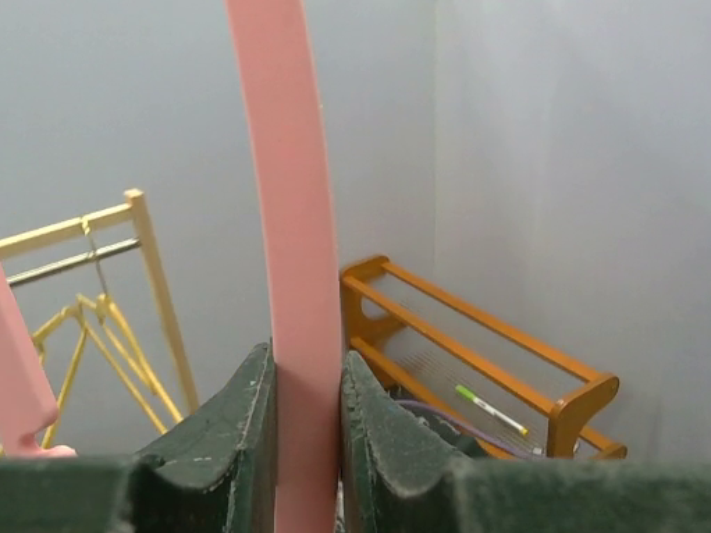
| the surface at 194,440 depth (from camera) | 7.9 centimetres |
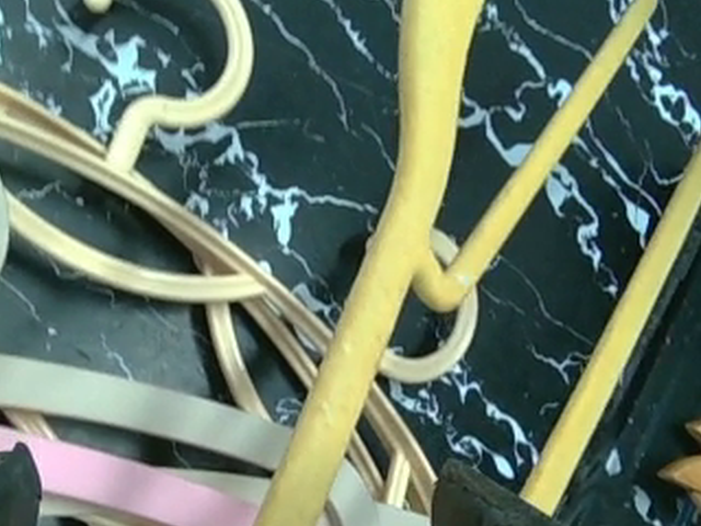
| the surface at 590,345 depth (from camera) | 44.7 centimetres |
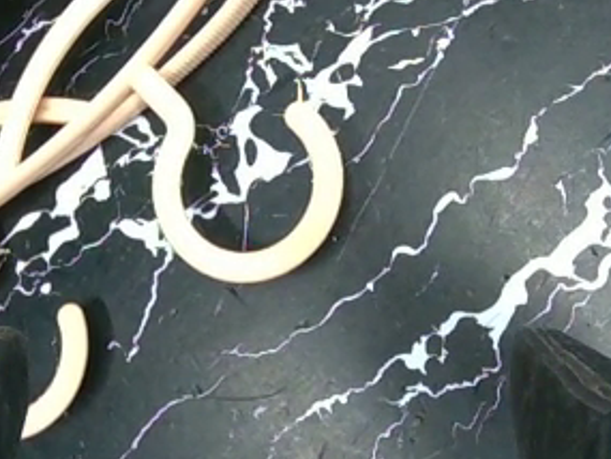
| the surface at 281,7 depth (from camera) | 30.7 centimetres |
